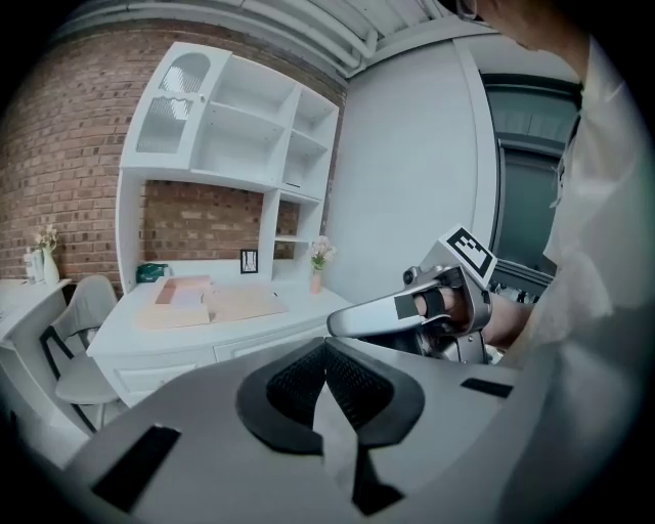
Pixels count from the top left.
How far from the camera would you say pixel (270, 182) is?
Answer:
0.676 m.
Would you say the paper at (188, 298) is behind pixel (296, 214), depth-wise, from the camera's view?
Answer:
No
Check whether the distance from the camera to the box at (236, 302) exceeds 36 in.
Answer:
No
